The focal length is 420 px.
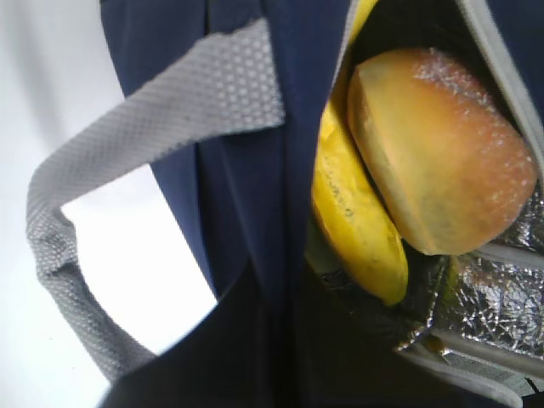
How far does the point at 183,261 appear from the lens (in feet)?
1.061

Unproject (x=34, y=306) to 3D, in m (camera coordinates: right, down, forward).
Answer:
(-0.172, 0.084, 0.305)

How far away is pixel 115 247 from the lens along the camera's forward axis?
310mm

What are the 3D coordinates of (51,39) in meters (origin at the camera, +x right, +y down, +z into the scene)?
(-0.142, -0.097, 0.272)

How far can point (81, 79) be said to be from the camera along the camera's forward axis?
0.281 m

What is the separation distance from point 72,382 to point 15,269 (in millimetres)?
98

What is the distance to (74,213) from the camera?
11.76 inches

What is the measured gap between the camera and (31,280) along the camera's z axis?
0.301m

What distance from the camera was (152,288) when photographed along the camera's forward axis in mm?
322

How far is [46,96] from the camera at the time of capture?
0.279 meters

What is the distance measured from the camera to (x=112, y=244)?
12.17 inches

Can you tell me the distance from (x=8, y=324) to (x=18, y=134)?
0.137 metres

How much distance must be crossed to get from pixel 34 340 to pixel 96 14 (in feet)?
0.772

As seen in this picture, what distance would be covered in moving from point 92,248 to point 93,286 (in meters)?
0.030

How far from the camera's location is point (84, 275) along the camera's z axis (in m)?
0.309

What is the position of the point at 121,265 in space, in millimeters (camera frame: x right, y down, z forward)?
(-112, 56, 314)

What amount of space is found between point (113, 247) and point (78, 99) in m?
0.108

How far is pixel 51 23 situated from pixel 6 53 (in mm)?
34
